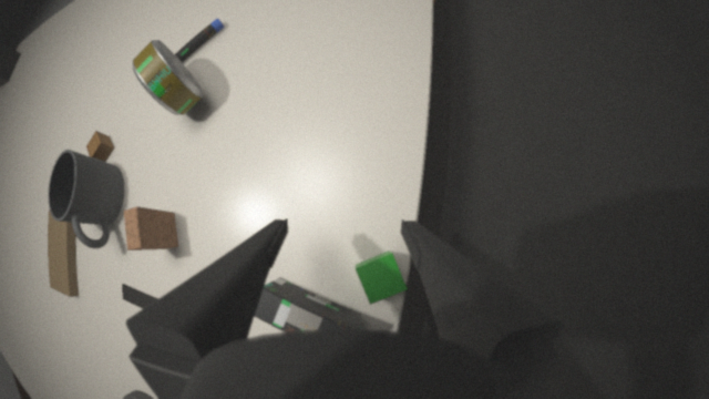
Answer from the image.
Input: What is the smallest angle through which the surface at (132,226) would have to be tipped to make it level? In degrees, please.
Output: around 2°
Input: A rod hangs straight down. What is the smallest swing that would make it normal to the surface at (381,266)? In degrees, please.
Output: around 1°
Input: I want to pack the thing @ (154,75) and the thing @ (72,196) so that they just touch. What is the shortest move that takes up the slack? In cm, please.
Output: around 11.0 cm
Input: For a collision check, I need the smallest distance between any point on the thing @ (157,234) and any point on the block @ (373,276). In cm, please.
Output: around 17.7 cm
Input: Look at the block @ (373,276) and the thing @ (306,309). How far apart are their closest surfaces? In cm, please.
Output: around 1.7 cm
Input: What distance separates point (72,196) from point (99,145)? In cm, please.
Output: around 9.3 cm
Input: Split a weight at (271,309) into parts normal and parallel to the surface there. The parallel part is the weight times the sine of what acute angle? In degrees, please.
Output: around 0°
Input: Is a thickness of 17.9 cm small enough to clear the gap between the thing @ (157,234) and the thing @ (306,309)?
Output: no
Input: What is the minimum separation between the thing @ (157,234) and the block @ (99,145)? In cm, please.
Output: around 13.5 cm
